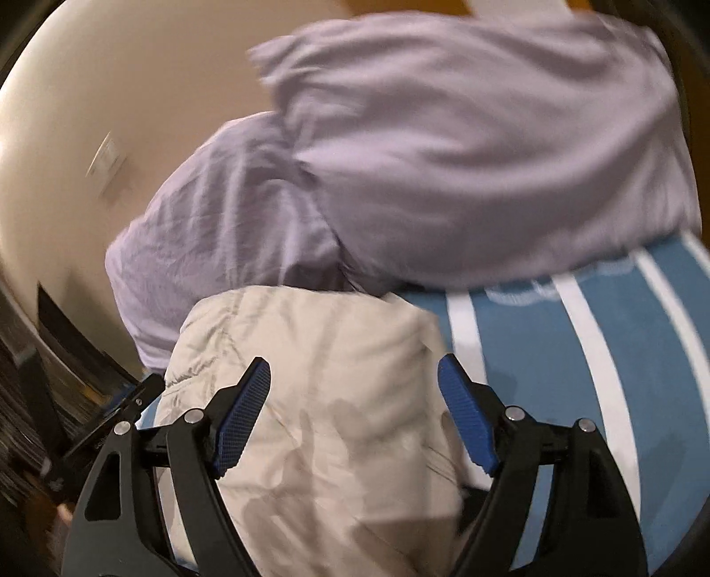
Query: depth from camera for the point at [447, 135]
Answer in centimeters.
Result: 21 centimeters.
Query: depth from camera for the point at [574, 215]
Answer in centimeters.
Result: 21 centimeters.
Query: depth from camera for the point at [486, 180]
Answer in centimeters.
Result: 21 centimeters.
Query: depth from camera for the point at [489, 336]
Answer in centimeters.
Result: 24 centimeters.
Query: depth from camera for the point at [172, 131]
Answer in centimeters.
Result: 35 centimeters.
Query: depth from camera for the point at [201, 189]
Answer in centimeters.
Result: 32 centimeters.
Query: how far the point at [489, 336] from the point at [486, 180]
Answer in centimeters.
Result: 15 centimeters.
Query: How far into the scene is the point at [533, 337], counting from the camera in centimeters?
Result: 21 centimeters.
